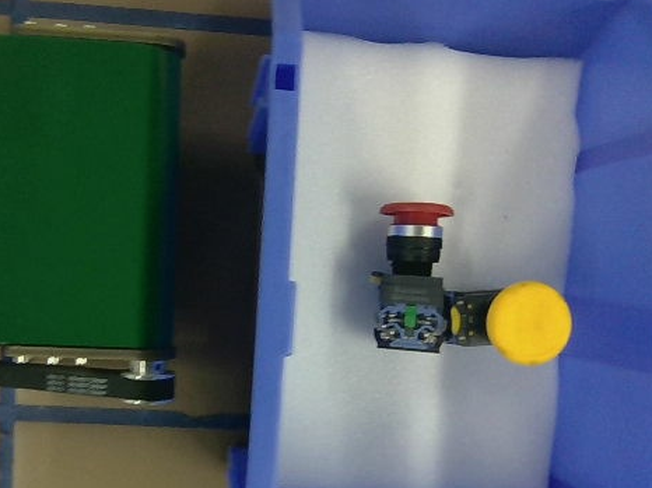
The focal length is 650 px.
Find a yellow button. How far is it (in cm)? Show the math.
Position in the image: (529, 318)
Edge pixels: (487, 323), (571, 323)
Size in the image = 571 − 487 = 84 px
Real size ≈ 3.8 cm
Distance = focal length × real size / size in the image = 650 × 3.8 / 84 = 29.4 cm
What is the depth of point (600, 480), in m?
0.335
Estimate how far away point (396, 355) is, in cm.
37.1
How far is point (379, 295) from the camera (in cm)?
34.1
